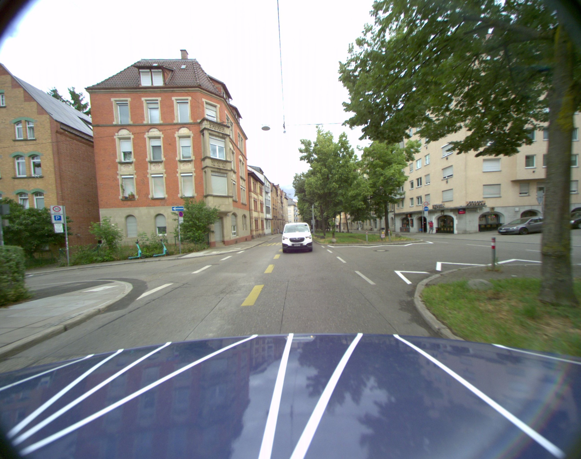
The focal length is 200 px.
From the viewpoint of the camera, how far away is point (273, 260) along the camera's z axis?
10291 mm

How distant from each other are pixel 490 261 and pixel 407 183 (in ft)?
107

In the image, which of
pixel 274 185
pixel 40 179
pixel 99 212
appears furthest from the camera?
pixel 274 185

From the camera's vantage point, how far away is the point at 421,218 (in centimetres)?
3176

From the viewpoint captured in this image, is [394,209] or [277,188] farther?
[277,188]

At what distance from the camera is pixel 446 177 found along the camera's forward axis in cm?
2513

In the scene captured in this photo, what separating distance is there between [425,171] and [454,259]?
2756 centimetres

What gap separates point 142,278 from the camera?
833 centimetres

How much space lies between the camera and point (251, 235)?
28.0 m

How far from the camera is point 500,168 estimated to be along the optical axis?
855 inches

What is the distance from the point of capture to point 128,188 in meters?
17.8

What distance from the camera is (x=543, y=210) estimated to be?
303cm

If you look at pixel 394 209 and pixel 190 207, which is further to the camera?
pixel 394 209

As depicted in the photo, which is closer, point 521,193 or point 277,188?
point 521,193

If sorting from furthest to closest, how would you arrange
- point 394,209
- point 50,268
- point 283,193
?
1. point 283,193
2. point 394,209
3. point 50,268

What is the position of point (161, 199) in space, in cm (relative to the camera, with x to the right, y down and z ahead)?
(-1130, -283, 1766)

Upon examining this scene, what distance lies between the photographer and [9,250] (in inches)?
229

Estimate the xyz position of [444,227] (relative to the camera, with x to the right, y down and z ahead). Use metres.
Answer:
(19.70, -0.57, 26.37)

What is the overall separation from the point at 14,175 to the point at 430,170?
4421cm

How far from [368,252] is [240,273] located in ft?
18.4

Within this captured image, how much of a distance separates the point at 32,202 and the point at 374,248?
27452 millimetres

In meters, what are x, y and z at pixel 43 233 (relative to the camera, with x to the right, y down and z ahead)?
(-18.02, 0.13, 14.80)

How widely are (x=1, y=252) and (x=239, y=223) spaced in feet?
58.1
